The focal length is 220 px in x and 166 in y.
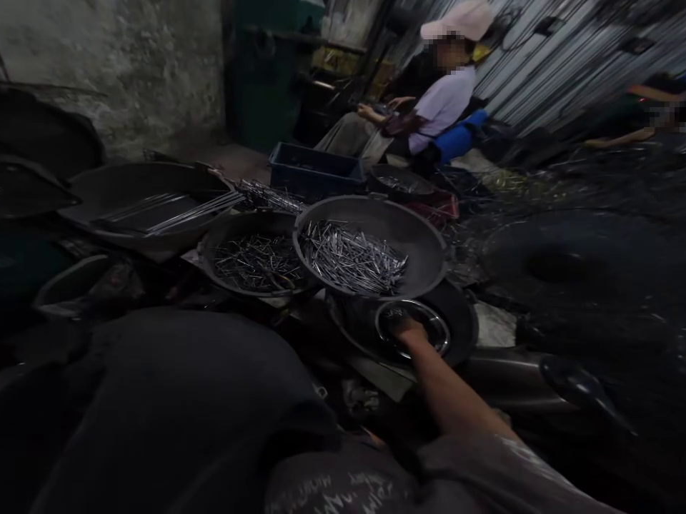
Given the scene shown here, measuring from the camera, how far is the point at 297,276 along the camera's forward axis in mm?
647

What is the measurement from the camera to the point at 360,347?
52.6cm

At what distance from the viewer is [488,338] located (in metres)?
0.793

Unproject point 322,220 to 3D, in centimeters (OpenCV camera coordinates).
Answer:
(-7.0, -14.7, 67.2)

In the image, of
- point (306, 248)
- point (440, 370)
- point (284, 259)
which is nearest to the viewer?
point (440, 370)

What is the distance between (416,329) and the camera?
0.558 meters

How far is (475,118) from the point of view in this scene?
4.553ft

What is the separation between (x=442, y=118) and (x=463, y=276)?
1.118 metres

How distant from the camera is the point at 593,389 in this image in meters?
0.490

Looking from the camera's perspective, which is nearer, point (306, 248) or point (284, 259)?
point (306, 248)

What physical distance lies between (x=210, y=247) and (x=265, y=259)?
0.553 feet

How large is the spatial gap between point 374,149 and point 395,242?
1.108 metres

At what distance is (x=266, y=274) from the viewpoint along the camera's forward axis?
601 mm

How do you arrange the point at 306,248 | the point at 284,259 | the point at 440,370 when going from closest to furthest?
the point at 440,370
the point at 306,248
the point at 284,259

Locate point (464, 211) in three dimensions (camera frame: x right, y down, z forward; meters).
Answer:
(0.729, -0.385, 1.643)

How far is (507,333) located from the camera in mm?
824

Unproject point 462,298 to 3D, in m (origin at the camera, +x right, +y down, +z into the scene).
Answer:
(0.312, 0.154, 0.713)

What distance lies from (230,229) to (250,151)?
1419mm

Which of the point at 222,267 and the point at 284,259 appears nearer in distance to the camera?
the point at 222,267

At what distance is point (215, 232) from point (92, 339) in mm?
439

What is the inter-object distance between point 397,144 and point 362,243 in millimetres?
1196

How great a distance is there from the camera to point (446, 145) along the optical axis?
52.87 inches
